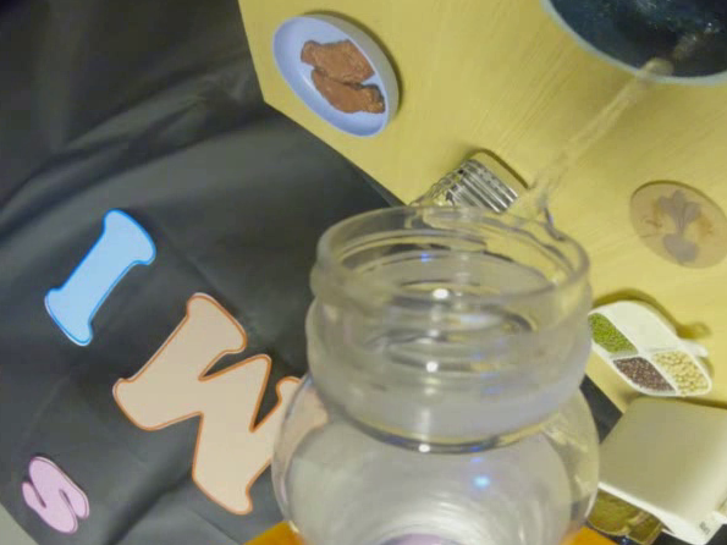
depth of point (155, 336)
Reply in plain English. Point (155, 336) sits 66.6 centimetres from the camera.
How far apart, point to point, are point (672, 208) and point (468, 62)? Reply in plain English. Point (672, 208) and point (468, 62) are 21.1 centimetres apart.
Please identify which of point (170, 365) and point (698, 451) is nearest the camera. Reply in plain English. Of point (170, 365) and point (698, 451), nearest the camera position is point (698, 451).
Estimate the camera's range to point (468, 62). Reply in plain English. The photo places point (468, 62) at a depth of 28.8 centimetres.
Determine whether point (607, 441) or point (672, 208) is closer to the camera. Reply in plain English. Point (607, 441) and point (672, 208) differ in depth, and the closer of them is point (672, 208).
